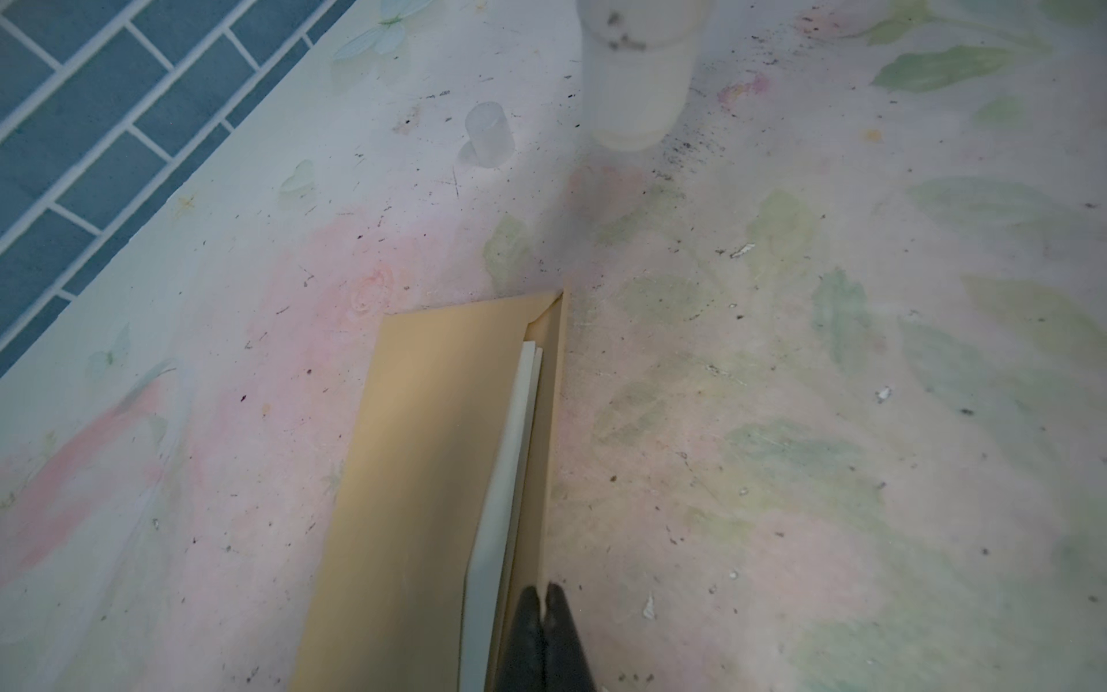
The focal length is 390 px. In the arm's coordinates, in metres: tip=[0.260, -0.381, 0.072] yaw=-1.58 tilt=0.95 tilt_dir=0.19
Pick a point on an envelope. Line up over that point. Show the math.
Envelope: at (420, 479)
Going straight down, the gripper lands at: (578, 595)
Gap right in the picture ≈ -0.072 m
Gap up in the picture ≈ 0.045 m
Picture right, in the arm's axes = (cos(yaw), sin(yaw)) = (cos(-1.58), sin(-1.58)) = (-0.009, -1.000)
Picture up, in the arm's axes = (-sin(yaw), cos(yaw)) = (1.000, -0.009)
Move = gap right × picture right + gap up × picture up = -0.072 × (-0.009, -1.000) + 0.045 × (1.000, -0.009) = (0.046, 0.072) m
Goal = tip + move = (0.260, -0.381) + (0.046, 0.072) = (0.306, -0.309) m
Length of the move = √(0.046² + 0.072²) = 0.085 m
Lined up before the move (within 0.02 m)? 0.085 ≥ 0.02, so no
